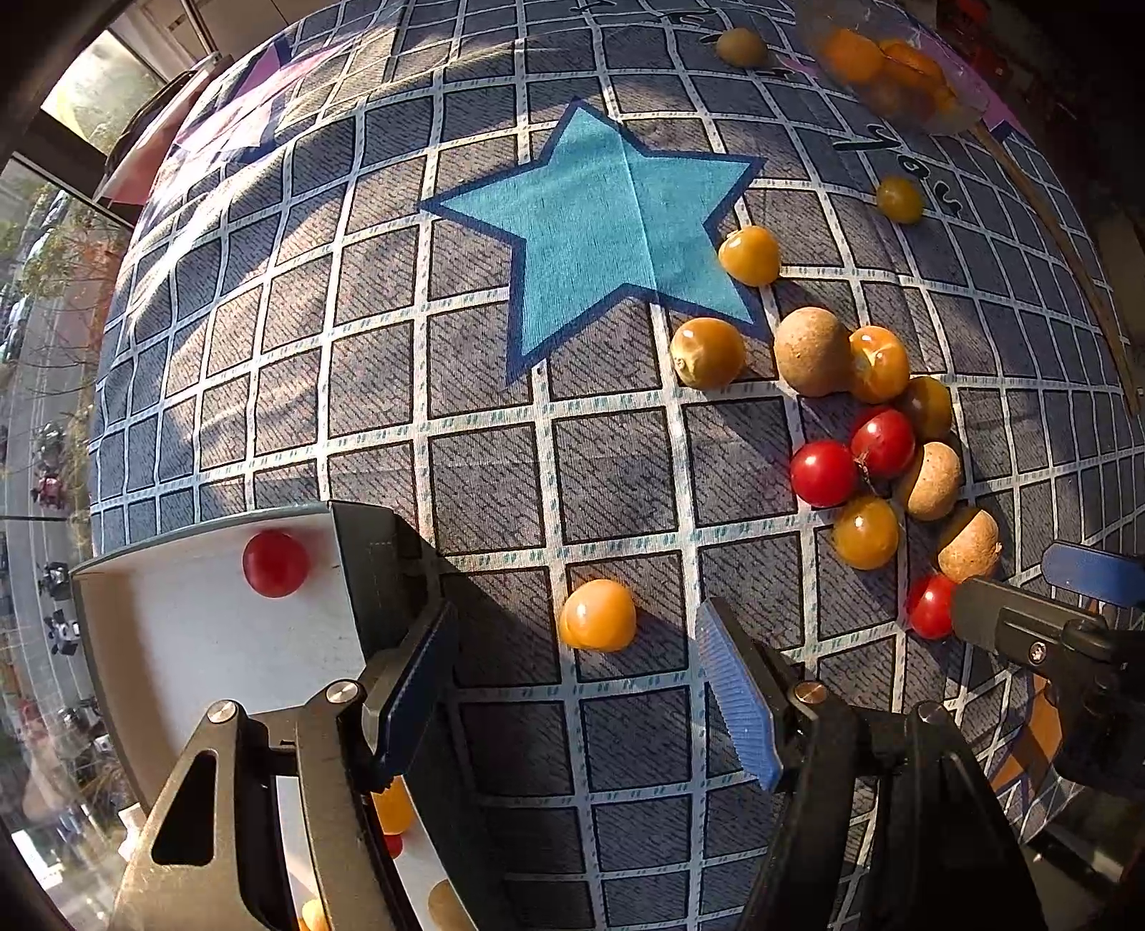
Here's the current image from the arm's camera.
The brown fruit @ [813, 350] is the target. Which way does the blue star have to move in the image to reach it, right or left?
Right.
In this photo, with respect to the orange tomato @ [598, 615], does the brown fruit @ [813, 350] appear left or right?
Right.
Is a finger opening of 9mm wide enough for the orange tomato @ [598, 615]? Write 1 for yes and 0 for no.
0
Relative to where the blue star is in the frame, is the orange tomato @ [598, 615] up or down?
Down.
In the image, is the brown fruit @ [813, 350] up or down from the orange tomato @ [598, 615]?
Up.
